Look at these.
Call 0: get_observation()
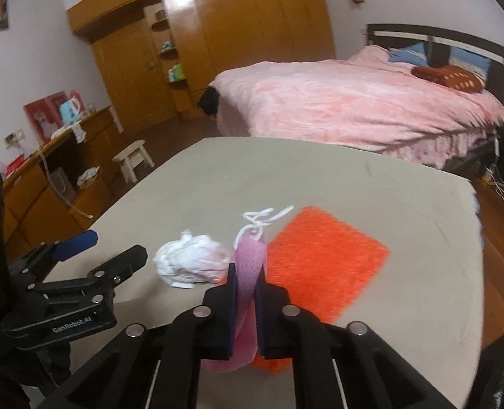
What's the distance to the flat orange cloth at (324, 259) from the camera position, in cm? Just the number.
15.9
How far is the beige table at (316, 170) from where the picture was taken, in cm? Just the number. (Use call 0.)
30.9
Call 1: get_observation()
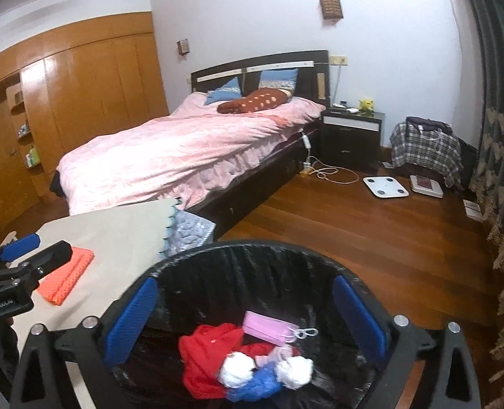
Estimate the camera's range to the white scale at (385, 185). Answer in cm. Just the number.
139.0
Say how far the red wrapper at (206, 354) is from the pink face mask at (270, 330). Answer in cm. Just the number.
10.8
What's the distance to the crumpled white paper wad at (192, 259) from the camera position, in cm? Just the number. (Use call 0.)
15.8
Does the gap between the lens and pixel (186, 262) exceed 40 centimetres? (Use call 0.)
No
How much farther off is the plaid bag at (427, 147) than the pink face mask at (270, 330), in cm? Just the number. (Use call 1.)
92.5
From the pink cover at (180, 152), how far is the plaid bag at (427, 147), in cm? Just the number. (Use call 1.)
168.9
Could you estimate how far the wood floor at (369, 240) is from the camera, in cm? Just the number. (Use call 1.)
99.3
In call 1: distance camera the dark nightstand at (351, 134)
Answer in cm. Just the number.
151.8
